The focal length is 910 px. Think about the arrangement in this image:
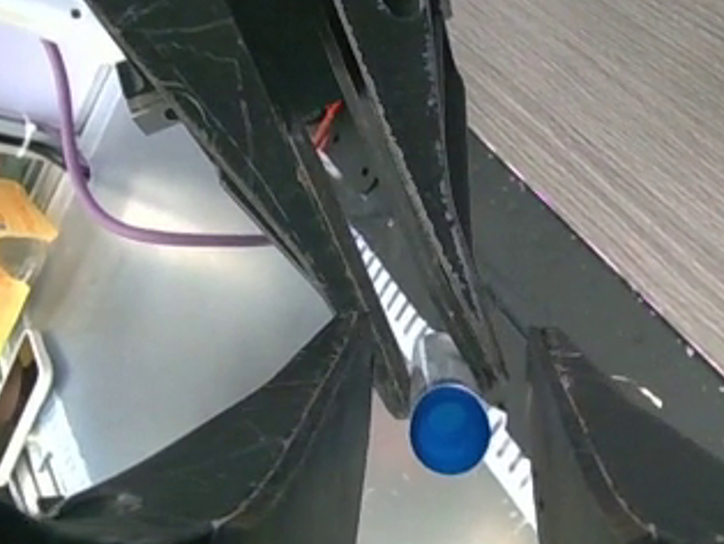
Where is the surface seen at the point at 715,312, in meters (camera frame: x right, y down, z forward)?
(0.162, 0.019, 0.401)

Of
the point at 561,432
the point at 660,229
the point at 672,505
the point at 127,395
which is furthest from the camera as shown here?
the point at 127,395

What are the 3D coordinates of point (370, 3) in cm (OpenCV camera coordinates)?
(0.2, -4.6, 15.2)

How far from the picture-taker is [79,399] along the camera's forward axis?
858 mm

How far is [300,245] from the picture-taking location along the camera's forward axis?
0.169 metres

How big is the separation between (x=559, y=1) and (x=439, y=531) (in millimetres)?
304

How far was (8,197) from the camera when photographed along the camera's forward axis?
94.4 cm

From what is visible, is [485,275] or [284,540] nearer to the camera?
[284,540]

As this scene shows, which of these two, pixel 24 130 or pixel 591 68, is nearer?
pixel 591 68

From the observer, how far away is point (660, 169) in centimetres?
42.8

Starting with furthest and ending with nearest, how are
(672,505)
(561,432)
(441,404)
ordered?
(441,404) > (561,432) > (672,505)

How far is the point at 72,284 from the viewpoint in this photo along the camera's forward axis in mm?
896

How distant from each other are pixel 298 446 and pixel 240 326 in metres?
0.594

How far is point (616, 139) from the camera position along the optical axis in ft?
1.474

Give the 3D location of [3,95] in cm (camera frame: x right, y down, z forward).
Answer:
(-32.9, -16.4, 86.6)

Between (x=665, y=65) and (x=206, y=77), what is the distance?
1.099ft

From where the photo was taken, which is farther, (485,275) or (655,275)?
(485,275)

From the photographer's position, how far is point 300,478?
3.32 inches

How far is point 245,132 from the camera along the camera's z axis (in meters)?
0.161

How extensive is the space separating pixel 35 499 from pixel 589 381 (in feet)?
2.875

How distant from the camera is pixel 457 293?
17.4 centimetres

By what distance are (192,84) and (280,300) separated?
19.47 inches

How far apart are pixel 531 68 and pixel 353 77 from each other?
1.150 feet
